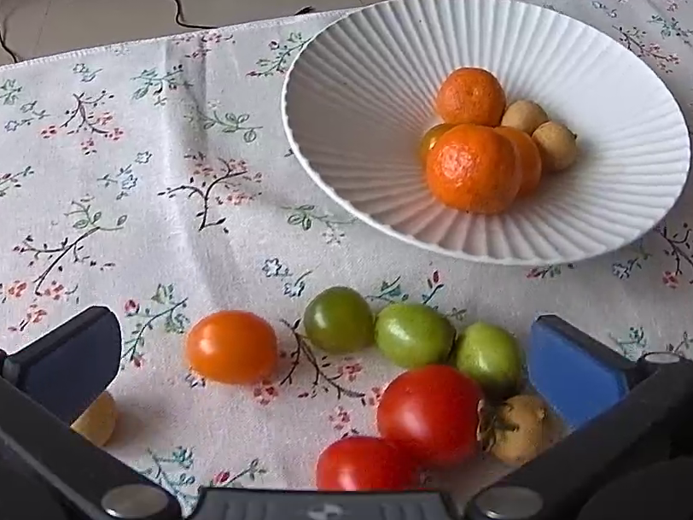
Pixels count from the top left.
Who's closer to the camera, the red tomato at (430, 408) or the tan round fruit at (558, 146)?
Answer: red tomato
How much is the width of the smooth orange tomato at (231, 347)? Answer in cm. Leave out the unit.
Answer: 3.5
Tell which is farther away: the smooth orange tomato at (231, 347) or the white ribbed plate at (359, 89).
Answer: white ribbed plate
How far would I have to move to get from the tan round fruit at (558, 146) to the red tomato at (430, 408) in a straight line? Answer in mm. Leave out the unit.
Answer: 156
